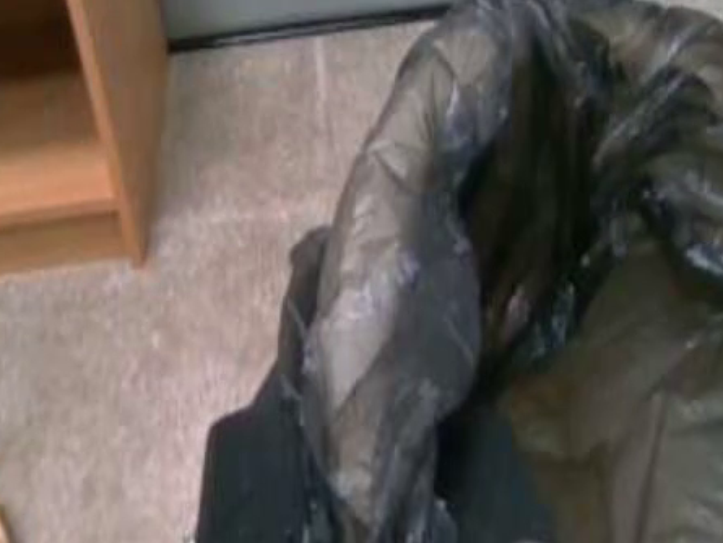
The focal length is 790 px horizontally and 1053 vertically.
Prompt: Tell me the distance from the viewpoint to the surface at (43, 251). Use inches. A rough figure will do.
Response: 32 in

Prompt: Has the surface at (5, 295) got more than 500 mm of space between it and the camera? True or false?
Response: true

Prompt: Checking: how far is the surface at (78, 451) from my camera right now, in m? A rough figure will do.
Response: 0.68 m

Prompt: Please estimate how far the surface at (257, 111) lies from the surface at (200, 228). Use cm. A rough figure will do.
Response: 17 cm

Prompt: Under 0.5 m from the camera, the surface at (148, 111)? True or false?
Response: false

